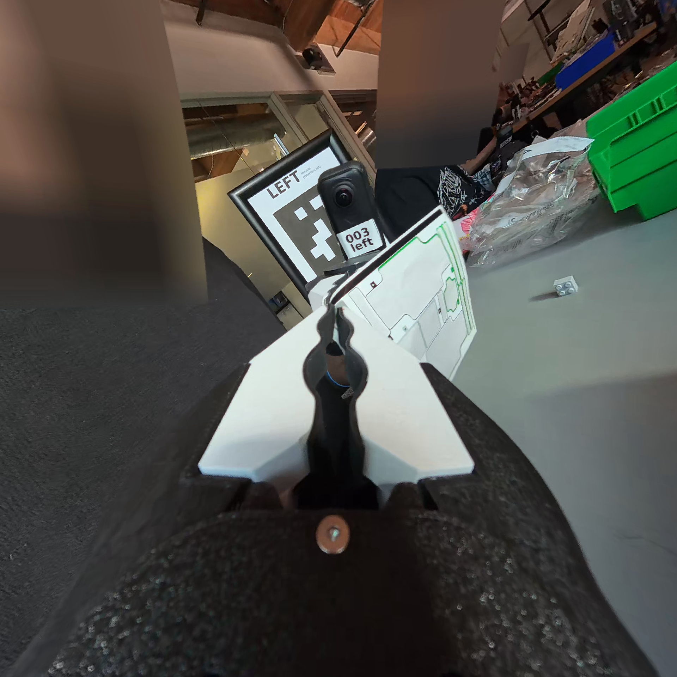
Query: Based on this photo, what's the distance between the point at (270,26) and the point at (493,398) (centimeters)? Return JSON.
Result: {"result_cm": 457.1}
Query: At what distance from the camera does the point at (270,26) appear (centimeters)? Return JSON.
Result: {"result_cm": 310.6}
Query: I need the actual distance from the point at (426,226) to the point at (558,380), not the on-screen one. (Unit: centimeters) Return JSON.
Result: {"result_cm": 16.9}
Query: Taking depth into account, what's the distance between the point at (633,222) and the point at (453,283) (centimeters)? Return JSON.
Result: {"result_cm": 31.5}
Query: Am I right that the point at (493,398) is closer to the camera than the point at (413,262), or not? Return JSON.
Result: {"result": false}
